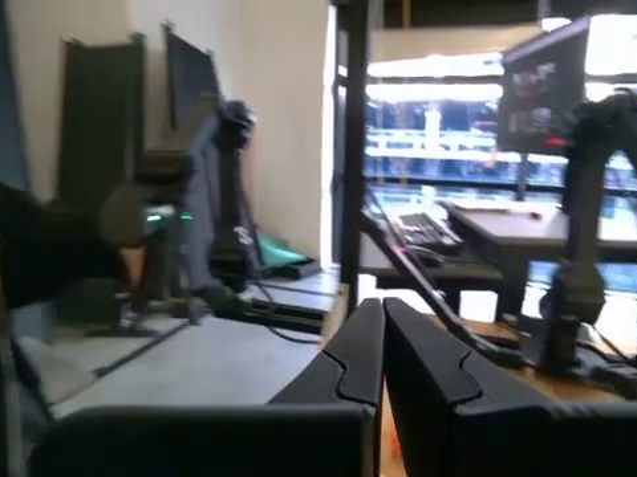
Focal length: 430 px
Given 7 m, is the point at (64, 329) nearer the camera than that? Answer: Yes
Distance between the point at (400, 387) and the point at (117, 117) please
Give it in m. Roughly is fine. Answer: 2.8
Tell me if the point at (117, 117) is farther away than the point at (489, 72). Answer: No
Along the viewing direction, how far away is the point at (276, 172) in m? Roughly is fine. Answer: 3.7
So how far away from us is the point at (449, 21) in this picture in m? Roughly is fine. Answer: 3.3
